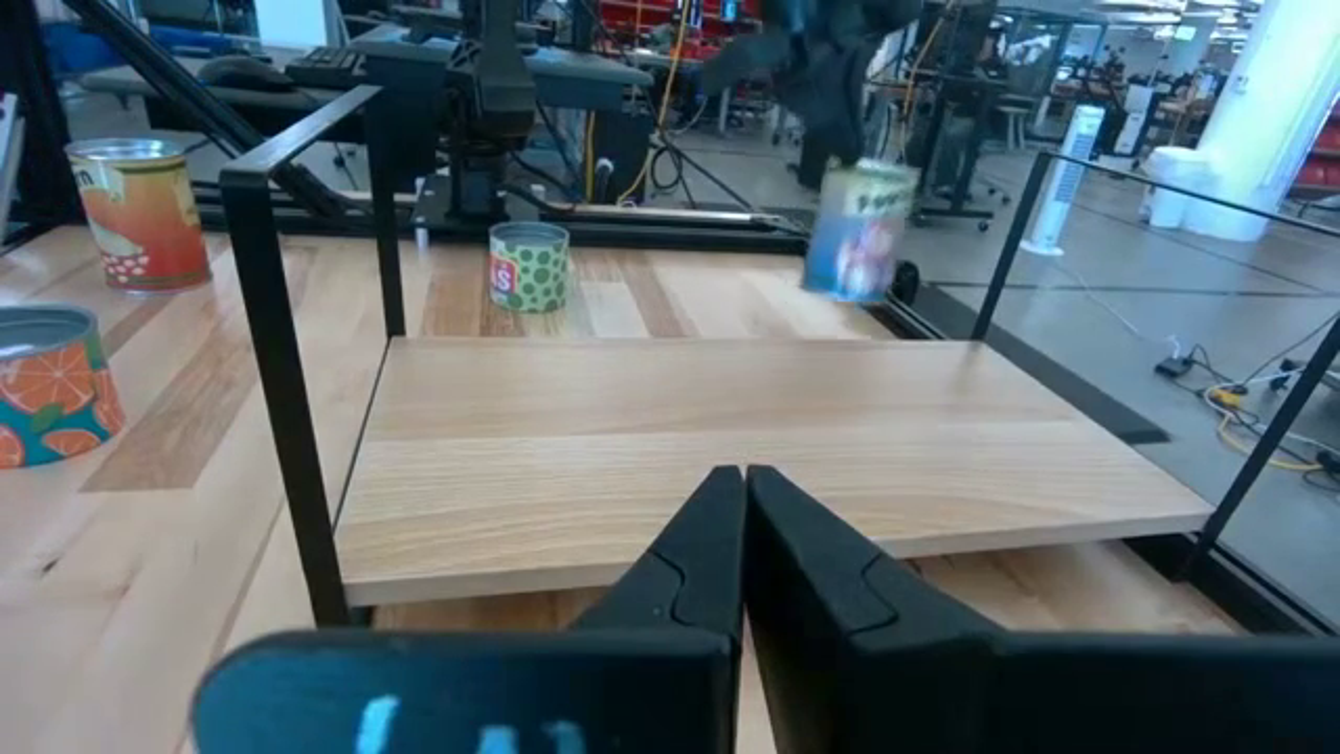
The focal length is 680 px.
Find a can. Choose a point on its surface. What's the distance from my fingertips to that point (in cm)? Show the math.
Where the fingertips would meet: pixel (742, 499), depth ≈ 10.9 cm
Can: pixel (132, 179), depth ≈ 47.6 cm
Ahead = object depth − fingertip depth = 47.6 − 10.9 = 36.7 cm
Right of the fingertips ≈ -39.6 cm
Down from the fingertips ≈ -16.3 cm
Total distance = √(ahead² + right² + down²) = √(36.7² + (-39.6)² + (-16.3)²) = 56.4 cm
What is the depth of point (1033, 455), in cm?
36.2
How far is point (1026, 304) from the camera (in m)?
3.692
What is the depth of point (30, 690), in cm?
22.9
